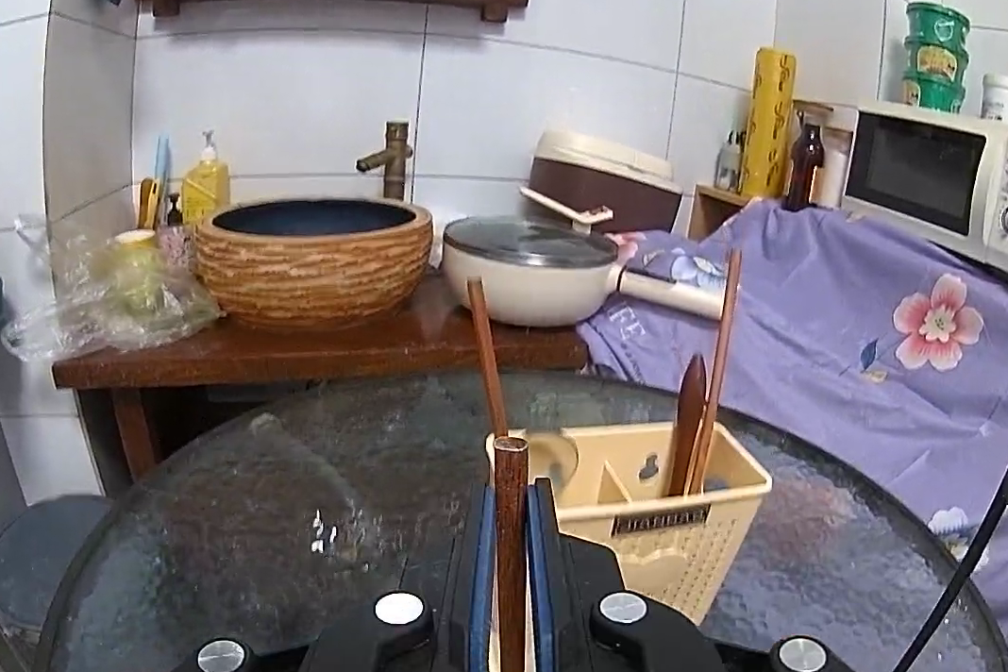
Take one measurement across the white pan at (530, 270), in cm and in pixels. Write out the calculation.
True size ≈ 34.7 cm
Edges: (442, 266), (668, 280)
Apparent size = √((668 - 442)² + (280 - 266)²) = 226 px
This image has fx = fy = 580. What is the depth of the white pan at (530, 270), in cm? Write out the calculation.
Distance from the camera = focal length · true size / apparent size = 580 · 34.7 / 226 = 89.1 cm
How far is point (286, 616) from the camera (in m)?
0.348
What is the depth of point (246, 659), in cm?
6.0
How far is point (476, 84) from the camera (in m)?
1.109
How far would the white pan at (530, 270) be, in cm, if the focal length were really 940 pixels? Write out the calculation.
Distance from the camera = focal length · true size / apparent size = 940 · 34.7 / 226 = 144.3 cm
